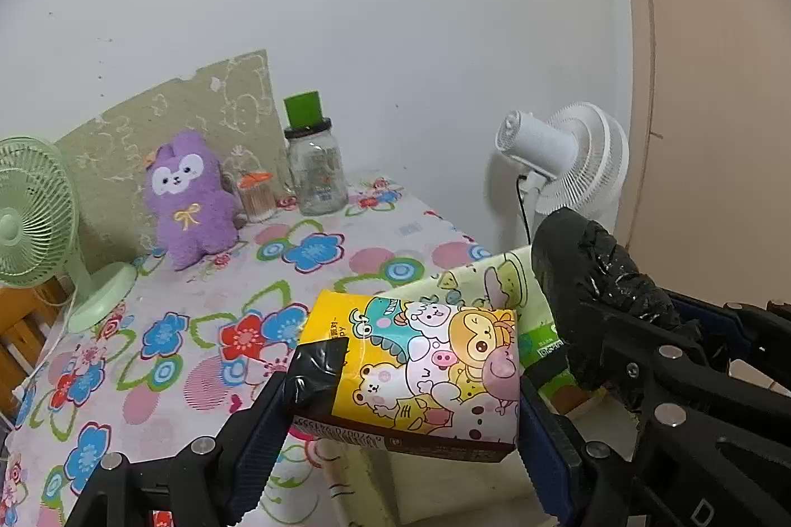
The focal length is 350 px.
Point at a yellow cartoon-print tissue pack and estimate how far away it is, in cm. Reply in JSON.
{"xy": [423, 379], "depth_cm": 10.4}
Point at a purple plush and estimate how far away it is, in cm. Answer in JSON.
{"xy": [186, 197], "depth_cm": 43.0}
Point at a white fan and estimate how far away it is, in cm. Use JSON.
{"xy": [576, 153], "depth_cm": 59.7}
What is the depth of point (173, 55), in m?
0.385
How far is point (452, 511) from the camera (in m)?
0.163
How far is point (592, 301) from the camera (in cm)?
10.6
